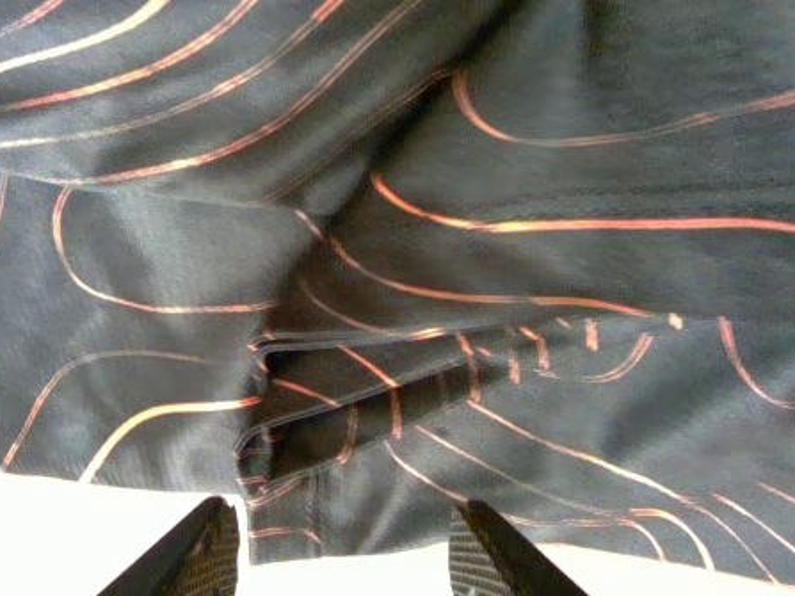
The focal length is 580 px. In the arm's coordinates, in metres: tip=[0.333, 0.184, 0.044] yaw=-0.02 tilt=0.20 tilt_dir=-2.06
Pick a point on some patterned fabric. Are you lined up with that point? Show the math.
Patterned fabric: at (379, 258)
Where the gripper would land: (361, 354)
Offset right in the image ≈ 0.003 m
Offset up in the image ≈ 0.025 m
Image right, in the arm's axes = (cos(yaw), sin(yaw)) = (cos(-0.02), sin(-0.02)) = (1.000, -0.020)
Image up, in the arm's axes = (-sin(yaw), cos(yaw)) = (0.020, 1.000)
Move = offset right × image right + offset up × image up = 0.003 × (1.000, -0.020) + 0.025 × (0.020, 1.000) = (0.004, 0.025) m
Goal = tip + move = (0.333, 0.184) + (0.004, 0.025) = (0.337, 0.209) m
Length of the move = √(0.004² + 0.025²) = 0.025 m
Lined up (within 0.02 m)? 0.025 ≥ 0.02, so no
